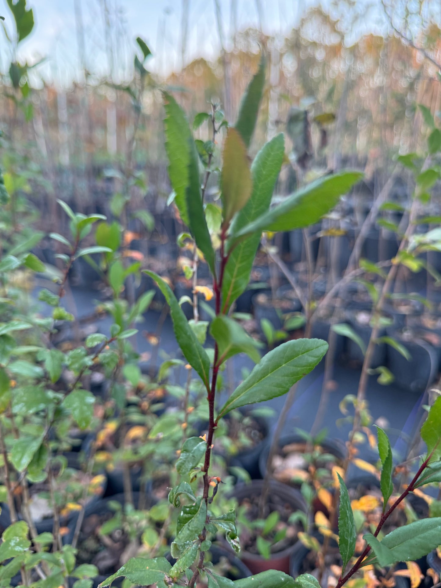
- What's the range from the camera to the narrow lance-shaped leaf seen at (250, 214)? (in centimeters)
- about 24.6 cm
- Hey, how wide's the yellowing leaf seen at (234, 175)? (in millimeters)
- about 13 mm
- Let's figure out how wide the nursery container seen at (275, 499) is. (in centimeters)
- about 16.0 cm
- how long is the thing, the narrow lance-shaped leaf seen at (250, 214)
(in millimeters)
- about 99 mm
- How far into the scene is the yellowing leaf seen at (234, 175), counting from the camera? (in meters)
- about 0.216 m
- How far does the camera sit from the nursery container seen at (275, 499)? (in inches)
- about 34.0 in
